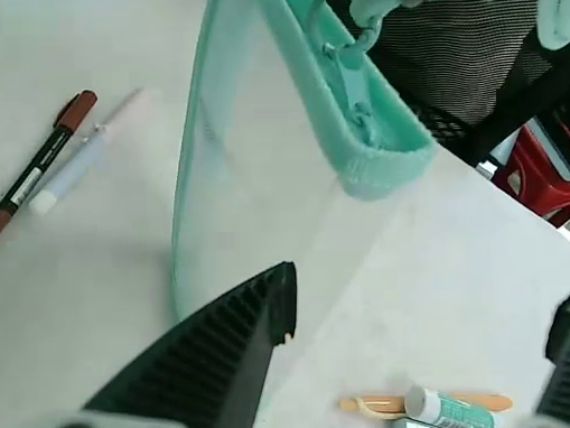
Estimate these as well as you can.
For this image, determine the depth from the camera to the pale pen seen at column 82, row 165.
around 13.2 inches
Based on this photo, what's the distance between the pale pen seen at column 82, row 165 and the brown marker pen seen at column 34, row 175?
around 1.2 inches
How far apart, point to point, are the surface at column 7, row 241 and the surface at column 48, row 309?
around 1.8 inches
